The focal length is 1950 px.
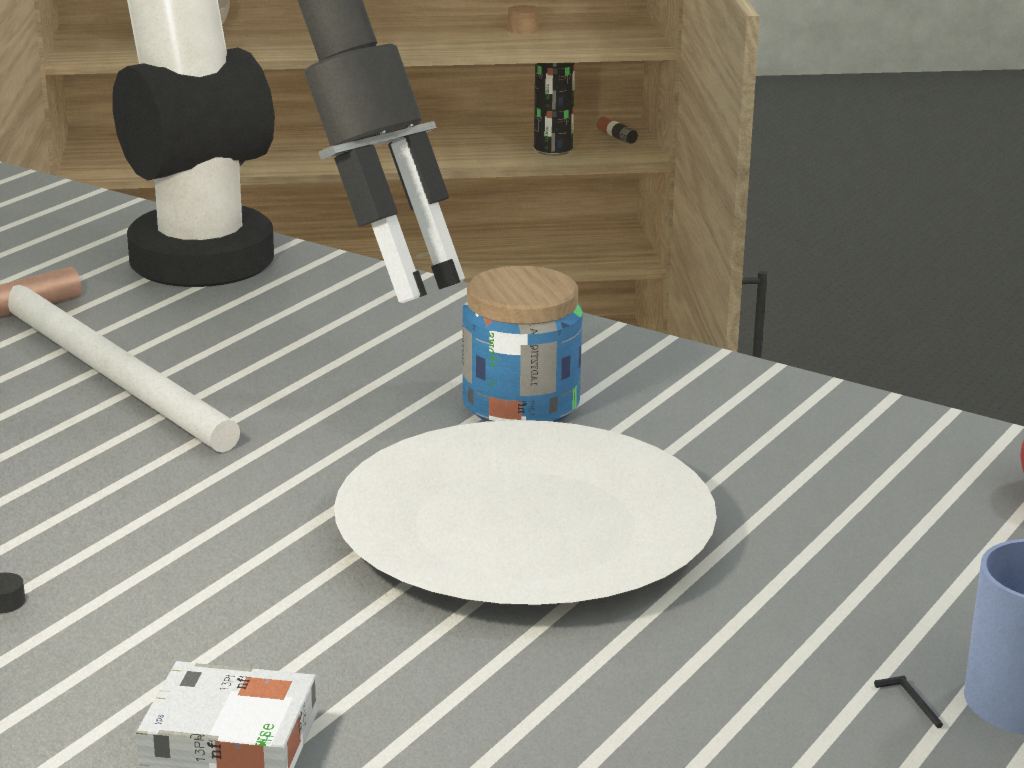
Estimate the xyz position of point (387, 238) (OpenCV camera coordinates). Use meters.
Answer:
(-0.089, -0.104, 1.398)

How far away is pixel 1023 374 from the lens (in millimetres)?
3128

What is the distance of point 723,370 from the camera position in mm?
1543

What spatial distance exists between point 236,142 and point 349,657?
0.64 m

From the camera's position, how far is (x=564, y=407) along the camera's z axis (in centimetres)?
144.8

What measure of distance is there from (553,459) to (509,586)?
180 mm

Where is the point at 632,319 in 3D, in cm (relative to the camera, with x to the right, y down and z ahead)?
(17.9, -9.6, 289.8)

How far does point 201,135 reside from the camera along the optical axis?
5.384 feet

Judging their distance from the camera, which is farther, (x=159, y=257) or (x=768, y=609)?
(x=159, y=257)

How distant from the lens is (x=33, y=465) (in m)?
1.38

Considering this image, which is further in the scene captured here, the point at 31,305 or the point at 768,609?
the point at 31,305

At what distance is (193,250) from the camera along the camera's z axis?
167.3cm

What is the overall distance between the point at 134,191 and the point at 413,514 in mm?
1539

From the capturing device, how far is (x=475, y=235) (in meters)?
2.78

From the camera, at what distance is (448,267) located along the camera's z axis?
143.9 centimetres

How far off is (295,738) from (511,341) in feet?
1.42

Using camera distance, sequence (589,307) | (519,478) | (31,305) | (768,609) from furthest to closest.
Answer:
(589,307) > (31,305) > (519,478) > (768,609)
